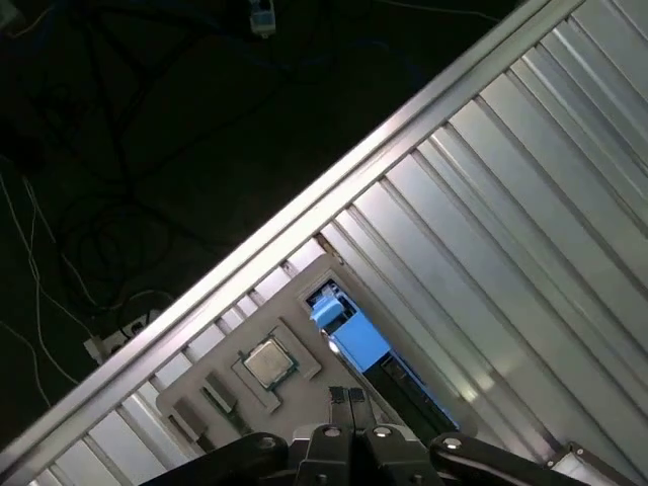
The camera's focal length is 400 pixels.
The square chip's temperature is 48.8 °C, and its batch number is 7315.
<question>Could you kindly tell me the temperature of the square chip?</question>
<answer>48.8 °C</answer>
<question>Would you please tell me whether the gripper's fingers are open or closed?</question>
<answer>The gripper's fingers look closed together.</answer>
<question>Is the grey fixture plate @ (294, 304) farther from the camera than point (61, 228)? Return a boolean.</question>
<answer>false</answer>
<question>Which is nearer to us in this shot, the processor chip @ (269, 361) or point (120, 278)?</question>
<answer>the processor chip @ (269, 361)</answer>
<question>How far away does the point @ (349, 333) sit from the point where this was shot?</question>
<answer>0.210 metres</answer>
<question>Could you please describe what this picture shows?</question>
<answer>A black gripper is above a grey fixture holding a square chip and a blue and black object, on a ridged metal surface with cables on the dark floor beyond.</answer>
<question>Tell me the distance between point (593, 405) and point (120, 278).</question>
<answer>1.187 metres</answer>
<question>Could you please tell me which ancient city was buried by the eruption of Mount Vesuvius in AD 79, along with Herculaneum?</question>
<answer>Pompeii</answer>
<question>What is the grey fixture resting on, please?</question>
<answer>A ridged metal surface</answer>
